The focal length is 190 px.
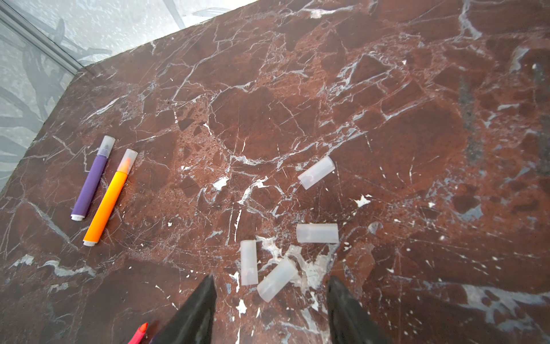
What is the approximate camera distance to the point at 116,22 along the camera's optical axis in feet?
1.569

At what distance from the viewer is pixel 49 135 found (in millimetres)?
446

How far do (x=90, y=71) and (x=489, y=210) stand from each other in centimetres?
80.7

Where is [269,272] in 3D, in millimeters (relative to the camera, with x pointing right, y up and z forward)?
(1, -86, 180)

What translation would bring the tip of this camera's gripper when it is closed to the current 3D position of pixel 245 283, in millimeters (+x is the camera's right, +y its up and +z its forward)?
(-21, -41, 76)

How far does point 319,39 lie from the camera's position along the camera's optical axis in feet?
0.927

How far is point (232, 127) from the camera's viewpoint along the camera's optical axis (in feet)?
0.883

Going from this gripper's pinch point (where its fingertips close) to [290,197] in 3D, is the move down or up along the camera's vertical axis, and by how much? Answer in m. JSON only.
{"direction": "up", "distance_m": 0.027}

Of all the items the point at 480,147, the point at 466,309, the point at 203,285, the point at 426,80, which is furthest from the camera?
the point at 426,80

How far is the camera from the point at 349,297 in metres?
0.077

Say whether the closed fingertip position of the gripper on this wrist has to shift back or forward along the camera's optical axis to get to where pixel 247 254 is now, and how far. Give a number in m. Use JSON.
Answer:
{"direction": "forward", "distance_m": 0.086}

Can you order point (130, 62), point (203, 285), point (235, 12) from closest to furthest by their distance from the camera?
1. point (203, 285)
2. point (235, 12)
3. point (130, 62)

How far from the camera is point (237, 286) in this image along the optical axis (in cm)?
18.4

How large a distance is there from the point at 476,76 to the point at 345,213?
18.4 cm

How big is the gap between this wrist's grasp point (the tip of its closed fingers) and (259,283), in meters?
0.084

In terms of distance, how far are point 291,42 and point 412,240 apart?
29.2 cm

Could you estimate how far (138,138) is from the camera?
32.9 centimetres

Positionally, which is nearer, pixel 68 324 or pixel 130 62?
pixel 68 324

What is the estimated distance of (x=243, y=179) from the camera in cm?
22.9

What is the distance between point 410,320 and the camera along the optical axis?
0.137m

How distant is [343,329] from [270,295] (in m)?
0.101

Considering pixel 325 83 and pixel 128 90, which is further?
pixel 128 90

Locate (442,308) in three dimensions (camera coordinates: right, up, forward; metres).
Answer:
(0.122, -0.088, 0.135)

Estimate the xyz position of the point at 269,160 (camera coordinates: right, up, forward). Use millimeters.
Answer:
(1, 15, 228)

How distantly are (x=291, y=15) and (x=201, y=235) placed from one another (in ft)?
1.164

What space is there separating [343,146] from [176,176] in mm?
218

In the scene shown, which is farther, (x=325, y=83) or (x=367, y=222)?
(x=325, y=83)
